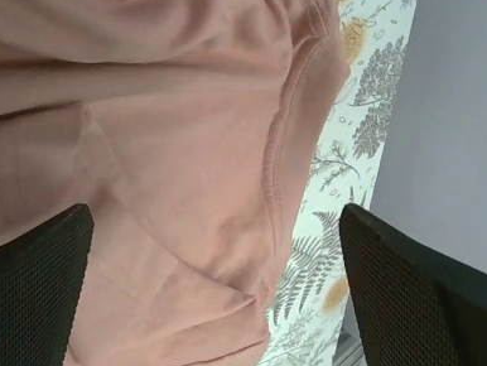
If an object at the centre and the pink cloth at pixel (57, 25) were listed from left to right, would the pink cloth at pixel (57, 25) be listed before or after the centre object?
Options: after | before
Answer: before
To centre the pink cloth at pixel (57, 25) in the frame, would a right or left pan of the camera help?
Options: left | right
Answer: left
